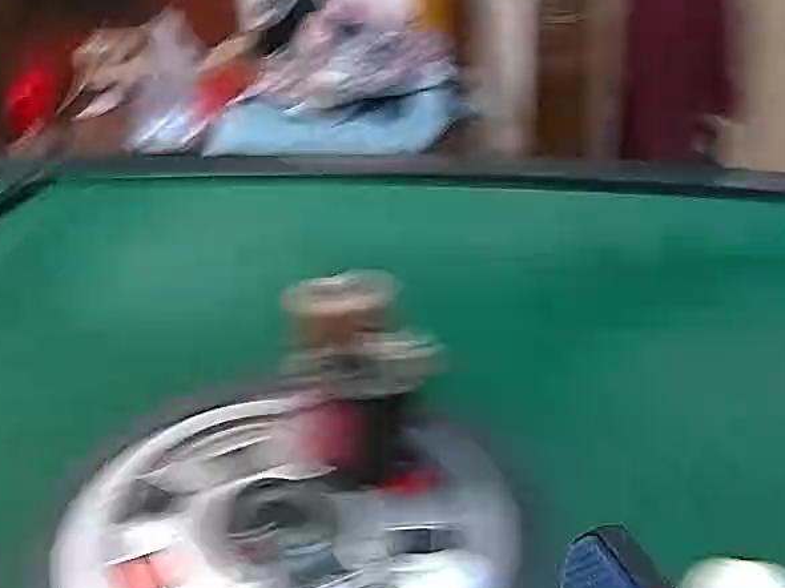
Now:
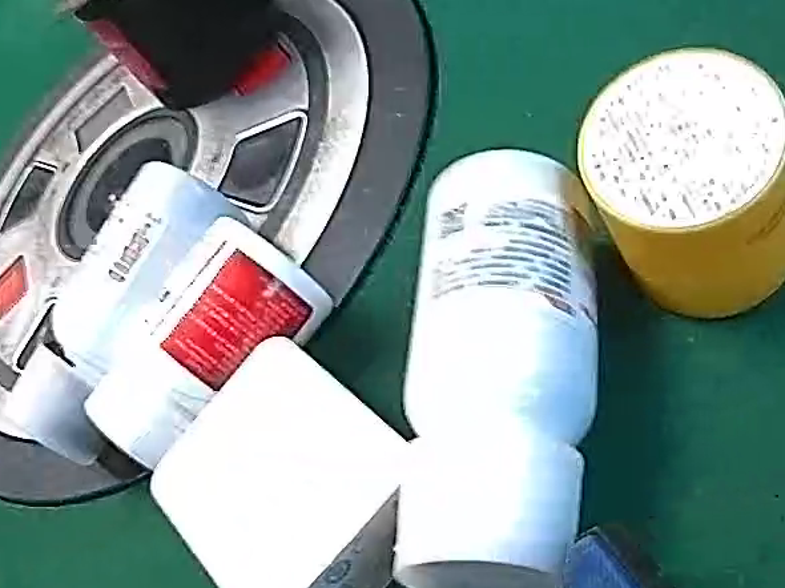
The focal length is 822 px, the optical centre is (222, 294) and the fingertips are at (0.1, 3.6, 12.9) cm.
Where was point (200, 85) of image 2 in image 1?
[366, 478]
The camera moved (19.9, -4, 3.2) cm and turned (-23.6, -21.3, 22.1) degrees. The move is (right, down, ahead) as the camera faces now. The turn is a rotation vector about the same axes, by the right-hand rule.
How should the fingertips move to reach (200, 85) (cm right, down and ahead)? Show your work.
Match in image 1: (366, 478)
Lens distortion: small
Corrected for the turn = (366, 478) rotated by (23.6, 21.3, -22.1) degrees = (721, -7)
Parallax in x = 721 - 200 = 521 px
Pixels from centre = 721 - 222 = 499 px
Depth = (focal length * move right - pixels from centre * move ahead) / parallax = (822 * 19.9 - 499 * 3.2) / 521 = (16357.8 - 1596.8) / 521 = 14761 / 521 = 28.3 cm
Right of the camera ≈ -0.8 cm
Down from the camera ≈ -7.4 cm
Offset = (right, down, depth) - fingertips = (-0.8, -7.4, 28.3) - (0.1, 3.6, 12.9) = (-0.9, -11.0, 15.4) cm
If I closed now, would that point be between the fingertips? no
